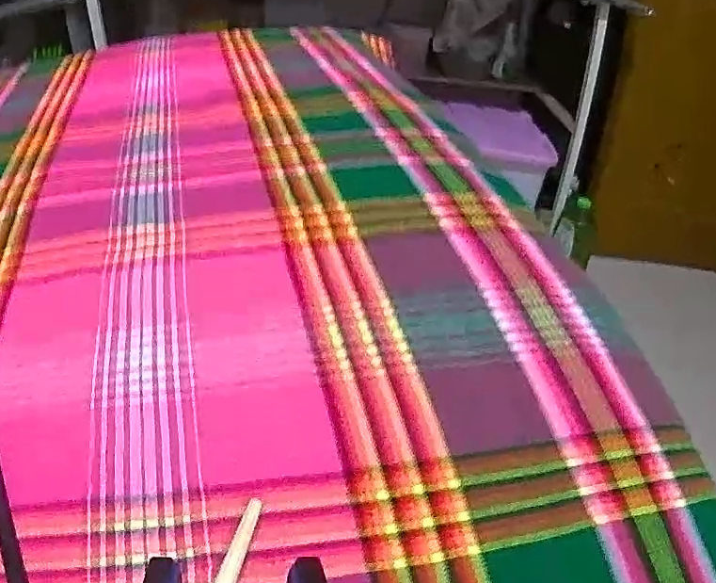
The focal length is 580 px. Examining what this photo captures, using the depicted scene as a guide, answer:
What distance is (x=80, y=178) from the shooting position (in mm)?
274

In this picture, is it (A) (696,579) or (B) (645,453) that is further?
(B) (645,453)

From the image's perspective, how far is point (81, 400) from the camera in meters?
0.164

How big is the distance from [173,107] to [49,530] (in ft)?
0.952

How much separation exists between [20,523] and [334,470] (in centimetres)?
9.0

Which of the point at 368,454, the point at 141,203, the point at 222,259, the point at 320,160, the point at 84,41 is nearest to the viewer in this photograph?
the point at 368,454

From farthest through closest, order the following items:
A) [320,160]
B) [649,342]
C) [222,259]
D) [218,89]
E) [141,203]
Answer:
[649,342], [218,89], [320,160], [141,203], [222,259]

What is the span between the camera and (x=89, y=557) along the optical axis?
0.411ft

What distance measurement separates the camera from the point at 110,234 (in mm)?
234

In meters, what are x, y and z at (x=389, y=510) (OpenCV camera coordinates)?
(0.010, 0.057, 0.146)

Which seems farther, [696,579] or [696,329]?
[696,329]

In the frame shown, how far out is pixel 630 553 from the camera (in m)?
0.142

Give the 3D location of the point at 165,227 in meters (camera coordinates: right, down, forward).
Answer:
(-0.081, -0.029, 0.239)

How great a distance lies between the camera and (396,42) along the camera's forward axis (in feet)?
4.489

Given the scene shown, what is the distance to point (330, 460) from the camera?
15.7 centimetres

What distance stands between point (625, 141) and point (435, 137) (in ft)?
3.933

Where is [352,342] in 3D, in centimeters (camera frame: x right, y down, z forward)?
(-0.2, 1.7, 19.2)

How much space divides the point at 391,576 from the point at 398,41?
4.671 ft

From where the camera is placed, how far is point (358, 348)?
0.624 ft

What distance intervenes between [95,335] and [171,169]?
12.4 centimetres

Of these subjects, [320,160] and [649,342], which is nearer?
[320,160]

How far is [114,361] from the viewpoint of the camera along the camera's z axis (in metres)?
0.178

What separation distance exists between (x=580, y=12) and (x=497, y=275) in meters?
1.331
